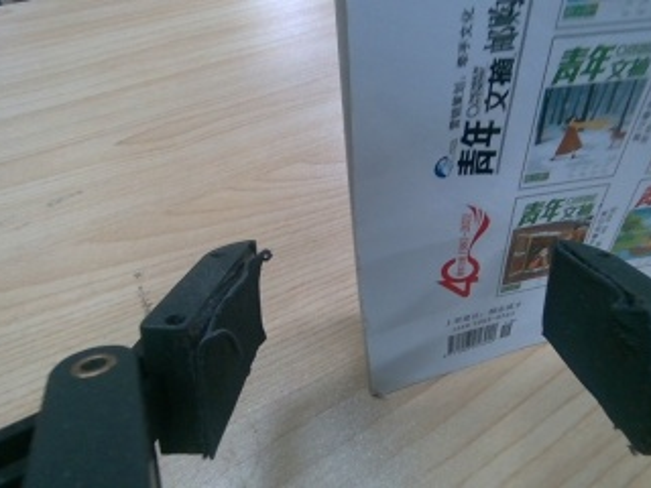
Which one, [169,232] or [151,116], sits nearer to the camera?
[169,232]

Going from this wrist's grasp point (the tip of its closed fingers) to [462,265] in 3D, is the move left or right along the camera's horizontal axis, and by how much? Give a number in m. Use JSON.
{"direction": "right", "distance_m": 0.020}

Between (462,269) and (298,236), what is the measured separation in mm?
78

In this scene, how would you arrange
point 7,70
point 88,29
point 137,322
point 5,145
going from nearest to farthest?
point 137,322 < point 5,145 < point 7,70 < point 88,29

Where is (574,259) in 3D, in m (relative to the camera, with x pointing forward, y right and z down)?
(0.085, 0.050, 0.003)

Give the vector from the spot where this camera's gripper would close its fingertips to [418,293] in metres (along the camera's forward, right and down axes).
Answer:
(0.004, 0.007, 0.006)

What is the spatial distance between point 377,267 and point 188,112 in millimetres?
177

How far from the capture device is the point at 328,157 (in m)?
0.209

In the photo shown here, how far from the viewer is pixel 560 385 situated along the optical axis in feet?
0.455

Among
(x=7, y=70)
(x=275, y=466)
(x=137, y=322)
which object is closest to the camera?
(x=275, y=466)

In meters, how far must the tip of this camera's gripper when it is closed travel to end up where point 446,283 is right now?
0.018

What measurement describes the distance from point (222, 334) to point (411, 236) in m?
0.042

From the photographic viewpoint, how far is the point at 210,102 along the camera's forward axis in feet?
0.775

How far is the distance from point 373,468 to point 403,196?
0.085 m

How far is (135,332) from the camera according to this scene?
15.6 centimetres

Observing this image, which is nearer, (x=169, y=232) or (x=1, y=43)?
(x=169, y=232)

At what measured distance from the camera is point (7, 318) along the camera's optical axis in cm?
16.1

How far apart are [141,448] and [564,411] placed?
5.09 inches

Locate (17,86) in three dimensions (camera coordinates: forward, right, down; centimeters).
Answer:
(24.9, -16.6, -8.5)

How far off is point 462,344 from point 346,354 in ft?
0.125

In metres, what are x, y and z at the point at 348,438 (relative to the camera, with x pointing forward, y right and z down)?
(0.132, 0.007, 0.058)

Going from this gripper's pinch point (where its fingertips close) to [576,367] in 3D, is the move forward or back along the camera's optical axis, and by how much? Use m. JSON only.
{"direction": "back", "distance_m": 0.028}

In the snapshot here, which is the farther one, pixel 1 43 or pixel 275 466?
pixel 1 43

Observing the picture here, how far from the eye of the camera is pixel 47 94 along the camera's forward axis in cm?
24.4

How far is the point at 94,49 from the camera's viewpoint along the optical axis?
27.2 cm

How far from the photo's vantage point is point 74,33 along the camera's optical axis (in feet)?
0.934

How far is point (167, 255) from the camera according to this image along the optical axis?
0.578 feet
